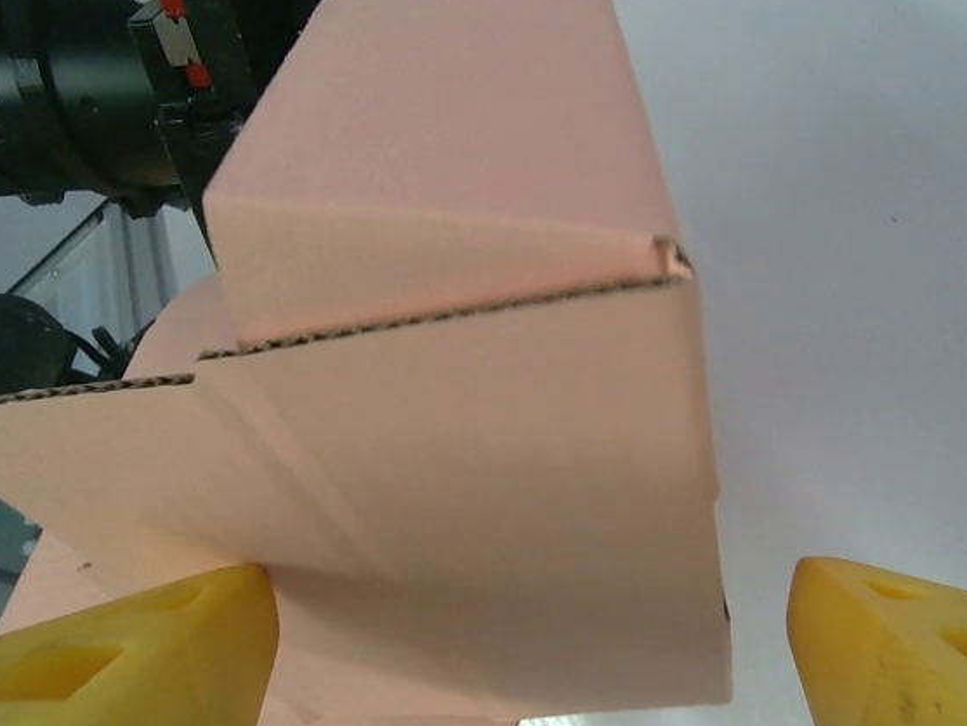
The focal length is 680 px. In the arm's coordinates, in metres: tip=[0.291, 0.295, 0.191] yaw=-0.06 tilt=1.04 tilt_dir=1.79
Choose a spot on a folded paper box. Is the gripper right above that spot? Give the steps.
Folded paper box: pixel (486, 445)
Going straight down, the gripper lands at: (530, 594)
Error right in the picture ≈ 0.009 m, ignoring height (the point only appears left of the landing spot because of the viewpoint)
Error up in the picture ≈ 0.010 m
Picture right, in the arm's axes = (cos(yaw), sin(yaw)) = (cos(-0.06), sin(-0.06)) = (0.998, -0.060)
Picture up, in the arm's axes = (-sin(yaw), cos(yaw)) = (0.060, 0.998)
Move = error right × picture right + error up × picture up = 0.009 × (0.998, -0.060) + 0.010 × (0.060, 0.998) = (0.010, 0.009) m
Target = tip + move = (0.291, 0.295) + (0.010, 0.009) = (0.301, 0.304) m
Distance to move = √(0.010² + 0.009²) = 0.013 m
Lined up (within 0.02 m)? 0.013 < 0.02, so yes
